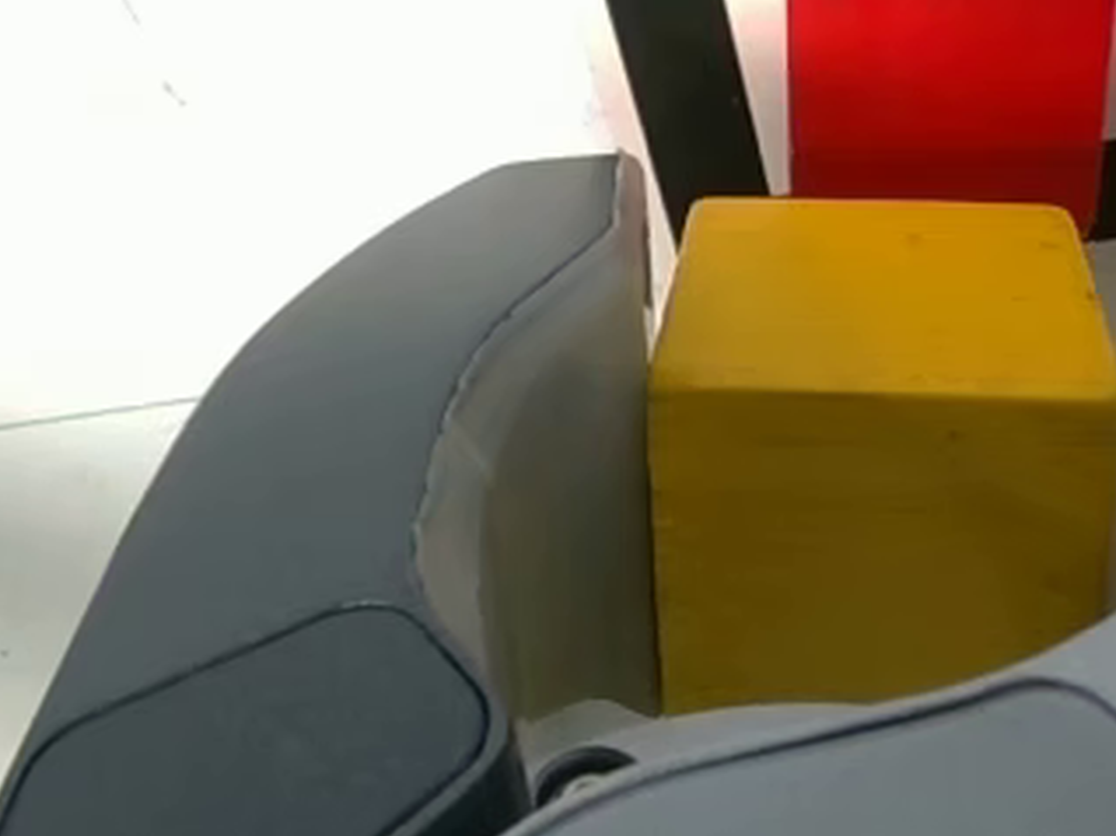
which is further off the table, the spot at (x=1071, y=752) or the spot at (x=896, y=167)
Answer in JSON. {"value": "spot at (x=1071, y=752)"}
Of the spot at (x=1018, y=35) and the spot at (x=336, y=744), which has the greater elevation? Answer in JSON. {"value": "spot at (x=336, y=744)"}
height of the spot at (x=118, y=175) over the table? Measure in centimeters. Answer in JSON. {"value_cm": 0}
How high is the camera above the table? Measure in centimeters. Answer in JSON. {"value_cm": 20}
